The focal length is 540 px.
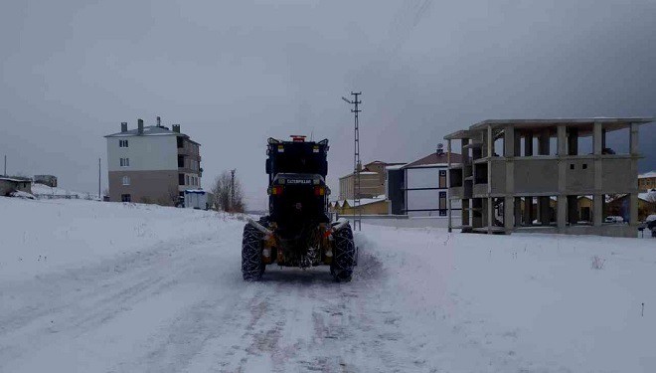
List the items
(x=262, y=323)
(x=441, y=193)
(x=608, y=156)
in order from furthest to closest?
(x=441, y=193)
(x=608, y=156)
(x=262, y=323)

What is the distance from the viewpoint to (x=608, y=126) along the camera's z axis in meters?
38.3

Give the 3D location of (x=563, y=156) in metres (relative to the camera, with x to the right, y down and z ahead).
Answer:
(15.87, -2.01, 36.19)

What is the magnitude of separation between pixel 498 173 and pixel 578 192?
570 centimetres

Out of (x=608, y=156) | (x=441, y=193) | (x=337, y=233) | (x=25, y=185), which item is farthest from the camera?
(x=441, y=193)

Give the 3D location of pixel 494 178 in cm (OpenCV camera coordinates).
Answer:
(1126, -54, 3625)

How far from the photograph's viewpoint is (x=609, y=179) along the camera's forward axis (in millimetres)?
37000

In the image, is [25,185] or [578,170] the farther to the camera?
[25,185]

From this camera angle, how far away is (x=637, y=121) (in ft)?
122

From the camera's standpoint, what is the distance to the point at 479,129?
38875 millimetres

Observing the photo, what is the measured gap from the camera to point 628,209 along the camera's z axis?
38.3 meters

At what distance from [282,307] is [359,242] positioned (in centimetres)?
1086

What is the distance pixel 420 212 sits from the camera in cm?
7519

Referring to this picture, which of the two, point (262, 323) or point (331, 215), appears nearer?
point (262, 323)

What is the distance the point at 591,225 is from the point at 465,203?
10080mm

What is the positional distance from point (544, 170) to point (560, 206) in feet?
9.12

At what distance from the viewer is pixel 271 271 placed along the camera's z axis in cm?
1453

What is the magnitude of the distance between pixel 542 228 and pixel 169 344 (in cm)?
3536

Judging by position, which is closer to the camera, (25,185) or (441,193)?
(25,185)

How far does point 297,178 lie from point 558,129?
29564 millimetres

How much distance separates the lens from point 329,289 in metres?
11.3

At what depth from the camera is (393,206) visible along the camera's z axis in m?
78.3

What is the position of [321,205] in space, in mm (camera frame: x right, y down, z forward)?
(-150, 438, 12445)
